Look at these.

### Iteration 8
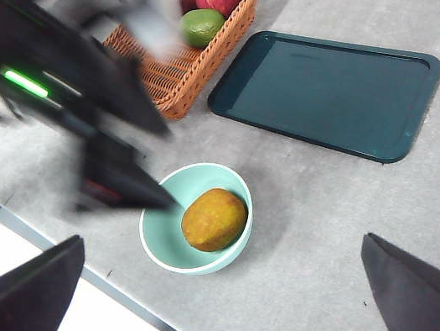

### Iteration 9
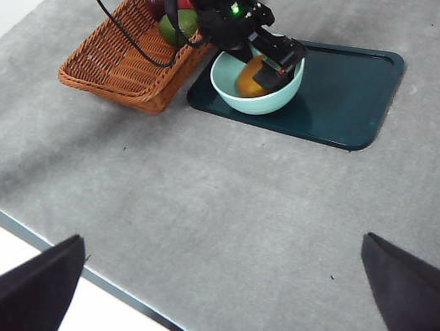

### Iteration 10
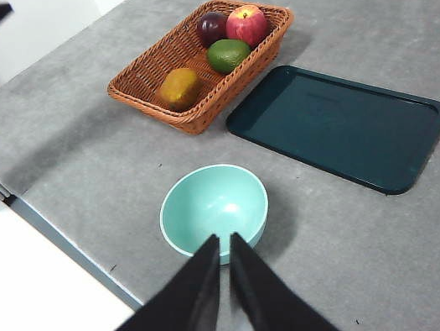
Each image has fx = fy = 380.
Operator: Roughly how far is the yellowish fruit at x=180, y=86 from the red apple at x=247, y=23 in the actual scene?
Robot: 6.0 inches
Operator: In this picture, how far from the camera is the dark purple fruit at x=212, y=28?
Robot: 25.2 inches
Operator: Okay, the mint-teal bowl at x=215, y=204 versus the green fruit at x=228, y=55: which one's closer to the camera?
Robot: The mint-teal bowl
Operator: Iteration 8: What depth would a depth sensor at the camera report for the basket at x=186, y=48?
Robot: 23.8 inches
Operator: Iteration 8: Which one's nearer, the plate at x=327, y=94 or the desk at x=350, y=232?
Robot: The desk
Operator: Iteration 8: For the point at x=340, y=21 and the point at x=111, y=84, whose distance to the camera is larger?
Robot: The point at x=340, y=21
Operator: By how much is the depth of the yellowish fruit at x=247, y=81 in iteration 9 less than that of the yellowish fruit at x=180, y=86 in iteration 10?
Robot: 3.7 inches
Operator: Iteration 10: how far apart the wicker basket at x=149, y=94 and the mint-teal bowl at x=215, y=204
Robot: 11.0 inches
